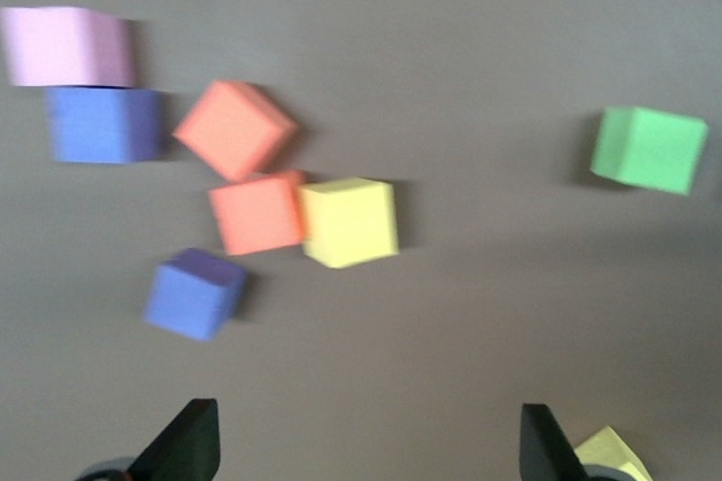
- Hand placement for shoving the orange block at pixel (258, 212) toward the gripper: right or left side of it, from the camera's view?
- left
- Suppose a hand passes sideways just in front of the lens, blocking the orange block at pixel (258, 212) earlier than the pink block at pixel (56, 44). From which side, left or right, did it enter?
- right
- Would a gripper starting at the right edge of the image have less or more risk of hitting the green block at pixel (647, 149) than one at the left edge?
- more
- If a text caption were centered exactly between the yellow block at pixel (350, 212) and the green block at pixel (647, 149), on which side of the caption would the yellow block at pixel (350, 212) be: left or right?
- left
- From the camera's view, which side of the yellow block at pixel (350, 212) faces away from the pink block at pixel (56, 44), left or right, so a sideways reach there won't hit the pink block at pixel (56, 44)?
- right
